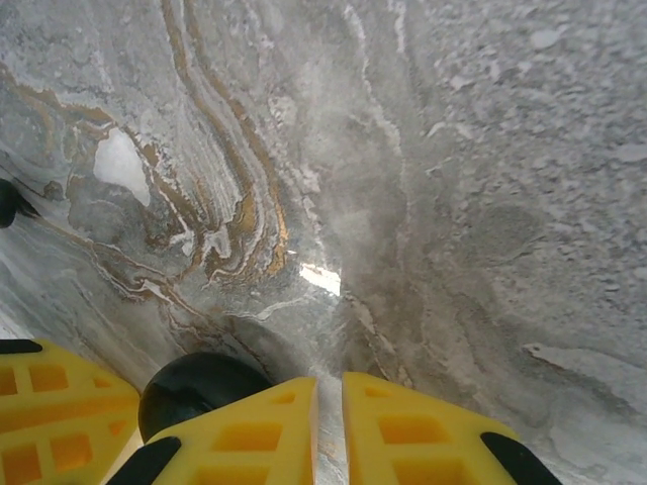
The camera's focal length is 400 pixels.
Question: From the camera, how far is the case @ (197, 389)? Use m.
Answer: 0.10 meters

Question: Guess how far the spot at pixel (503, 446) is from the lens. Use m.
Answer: 0.06 meters

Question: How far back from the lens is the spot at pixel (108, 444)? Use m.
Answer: 0.12 meters

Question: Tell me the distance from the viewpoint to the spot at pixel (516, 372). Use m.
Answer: 0.08 meters

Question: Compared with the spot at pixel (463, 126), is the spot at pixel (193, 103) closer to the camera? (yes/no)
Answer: No

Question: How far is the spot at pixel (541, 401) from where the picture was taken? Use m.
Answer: 0.08 meters

